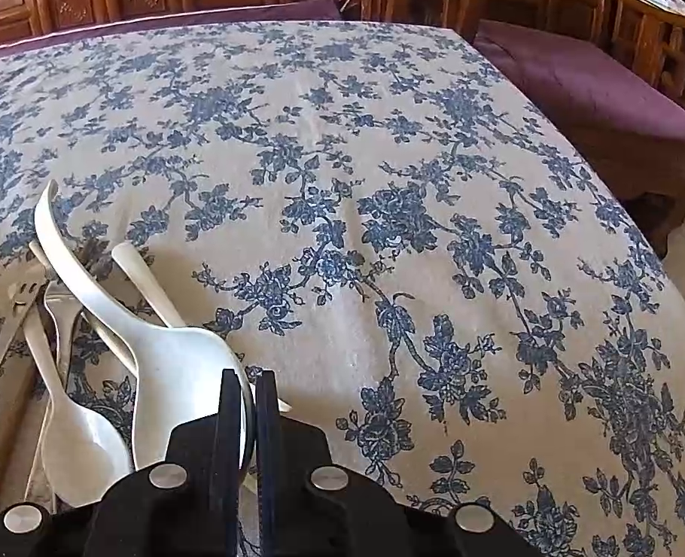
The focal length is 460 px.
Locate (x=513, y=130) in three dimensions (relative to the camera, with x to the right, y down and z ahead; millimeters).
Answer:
(162, -132, 391)

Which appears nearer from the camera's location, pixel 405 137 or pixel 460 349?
pixel 460 349

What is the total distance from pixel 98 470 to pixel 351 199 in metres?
0.214

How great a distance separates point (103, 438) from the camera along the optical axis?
158mm

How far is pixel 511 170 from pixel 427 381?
0.209 metres

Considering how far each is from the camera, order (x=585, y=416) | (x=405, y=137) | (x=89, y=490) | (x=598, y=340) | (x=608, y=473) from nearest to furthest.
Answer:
(x=89, y=490) → (x=608, y=473) → (x=585, y=416) → (x=598, y=340) → (x=405, y=137)

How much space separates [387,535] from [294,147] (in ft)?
1.002

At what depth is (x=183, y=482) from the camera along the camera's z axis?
71 millimetres

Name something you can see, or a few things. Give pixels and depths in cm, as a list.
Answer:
- big white serving spoon (174,357): 14.2 cm

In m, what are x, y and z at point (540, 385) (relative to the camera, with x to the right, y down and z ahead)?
(0.097, 0.050, 0.206)

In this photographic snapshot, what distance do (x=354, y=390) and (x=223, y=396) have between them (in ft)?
0.325

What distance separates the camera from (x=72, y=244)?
0.246 m

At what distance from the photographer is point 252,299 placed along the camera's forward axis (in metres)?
0.230

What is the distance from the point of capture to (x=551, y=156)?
0.366 metres

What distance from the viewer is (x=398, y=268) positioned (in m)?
0.253

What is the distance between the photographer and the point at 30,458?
153mm

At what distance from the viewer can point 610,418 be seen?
0.195m

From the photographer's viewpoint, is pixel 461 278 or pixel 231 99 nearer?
pixel 461 278
